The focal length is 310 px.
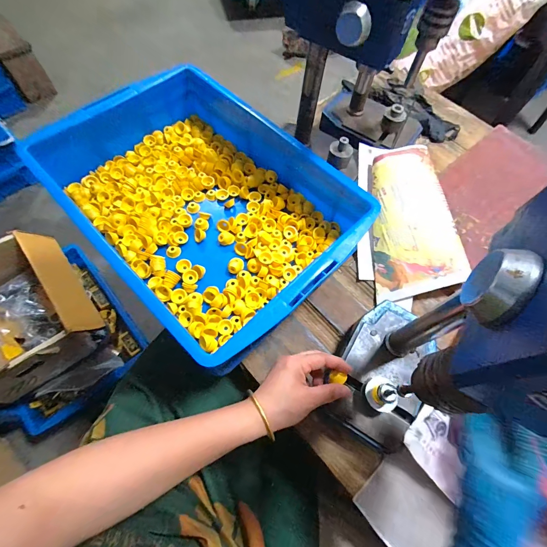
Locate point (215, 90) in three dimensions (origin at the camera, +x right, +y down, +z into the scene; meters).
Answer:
(-0.111, -0.352, 0.587)

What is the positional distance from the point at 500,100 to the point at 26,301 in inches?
76.80

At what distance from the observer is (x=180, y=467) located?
0.299 meters

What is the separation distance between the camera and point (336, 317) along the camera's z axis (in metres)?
0.509

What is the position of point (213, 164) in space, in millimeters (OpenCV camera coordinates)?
(-119, -215, 604)

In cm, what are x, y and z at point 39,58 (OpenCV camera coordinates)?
(-105.3, -96.6, 137.2)

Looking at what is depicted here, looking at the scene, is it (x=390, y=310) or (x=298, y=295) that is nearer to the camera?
(x=298, y=295)

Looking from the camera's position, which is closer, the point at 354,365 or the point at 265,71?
the point at 354,365

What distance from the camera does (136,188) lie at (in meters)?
0.578

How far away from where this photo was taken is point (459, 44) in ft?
4.215

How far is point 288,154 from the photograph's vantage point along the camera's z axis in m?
0.531

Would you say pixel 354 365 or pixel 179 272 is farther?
pixel 179 272

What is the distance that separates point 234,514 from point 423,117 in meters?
0.833

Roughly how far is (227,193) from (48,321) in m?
0.575

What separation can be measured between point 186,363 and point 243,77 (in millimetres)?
2071

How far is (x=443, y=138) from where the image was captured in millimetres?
705

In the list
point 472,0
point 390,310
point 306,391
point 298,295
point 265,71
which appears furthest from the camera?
point 265,71

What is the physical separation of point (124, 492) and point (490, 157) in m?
0.846

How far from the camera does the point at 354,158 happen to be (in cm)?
59.1

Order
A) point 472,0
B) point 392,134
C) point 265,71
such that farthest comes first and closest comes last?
point 265,71
point 472,0
point 392,134

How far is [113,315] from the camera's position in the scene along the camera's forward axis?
3.158 feet

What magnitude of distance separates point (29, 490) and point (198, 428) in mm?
139

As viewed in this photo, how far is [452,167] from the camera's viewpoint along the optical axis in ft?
2.121
